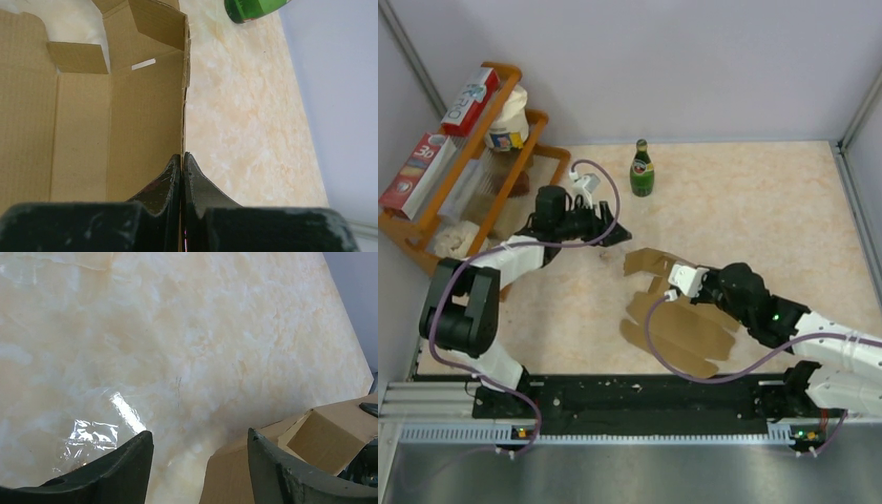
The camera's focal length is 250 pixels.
Q: Give me the side offset to the box at column 330, row 436, measured from the fingertips. I need it in m.
A: 0.105m right.
Q: Along the direction of approach, how far does the box at column 330, row 436 lie ahead of the tips in m?
A: 0.026m.
